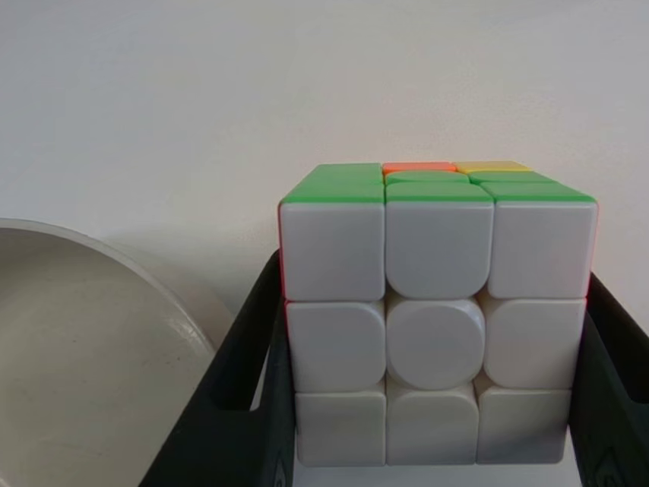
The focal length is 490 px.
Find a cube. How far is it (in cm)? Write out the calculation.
Pixel: (432, 330)
Edges: (387, 344), (484, 344)
Span in pixels = 484 − 387 = 97 px
Physical span ≈ 2.0 cm
Distance from the camera = focal length × physical span / span in pixels = 490 × 2.0 / 97 = 10.1 cm
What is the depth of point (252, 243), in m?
0.178
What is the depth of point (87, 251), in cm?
15.0
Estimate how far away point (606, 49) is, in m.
0.185
